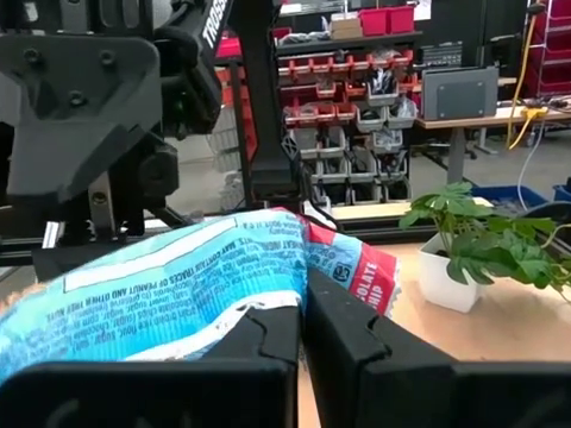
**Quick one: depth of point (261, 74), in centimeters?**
~50.8 cm

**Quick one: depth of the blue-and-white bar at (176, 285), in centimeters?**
~8.9 cm

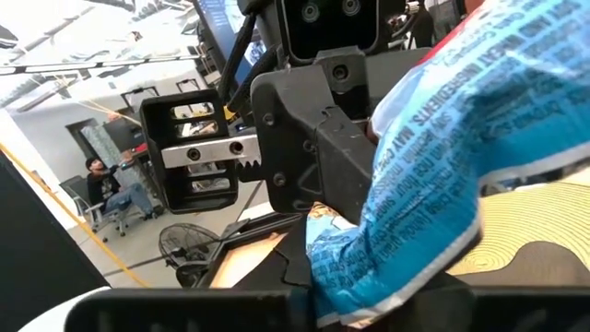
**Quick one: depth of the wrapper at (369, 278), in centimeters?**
~6.0 cm

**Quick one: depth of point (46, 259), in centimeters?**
~180.9 cm

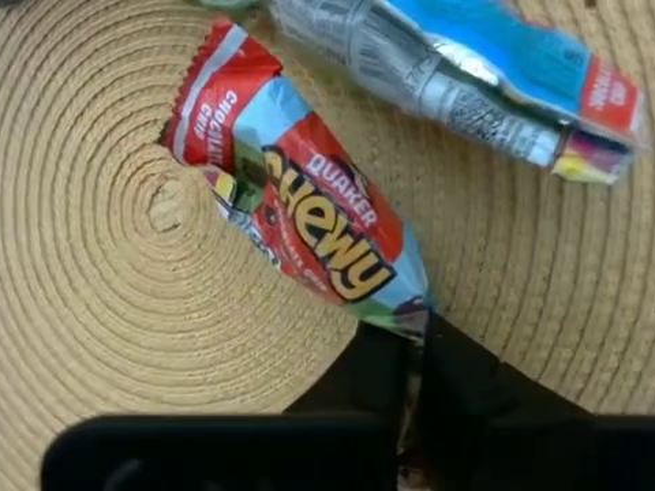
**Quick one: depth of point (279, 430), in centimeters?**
~3.5 cm

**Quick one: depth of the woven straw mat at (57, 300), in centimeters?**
~15.0 cm

